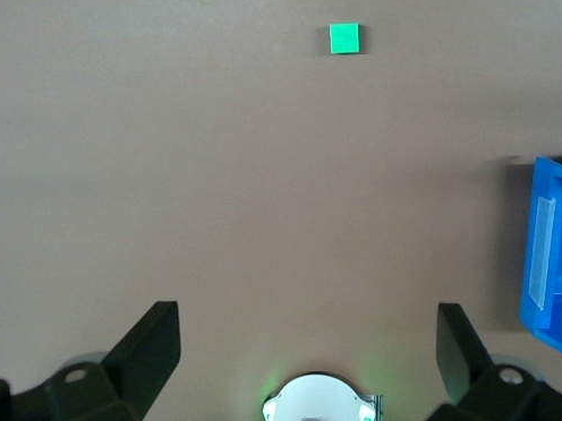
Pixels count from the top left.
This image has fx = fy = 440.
what's the forward distance to the green cube from the fingertips along the tool axis
In millimeters, please. Just the number.
403
Identify whether the end effector should move up or down in the wrist image to point at the green cube.
up
The gripper needs to line up with the green cube; what side-to-side move does that take in millimeters? Just the number. Positive means right.
18
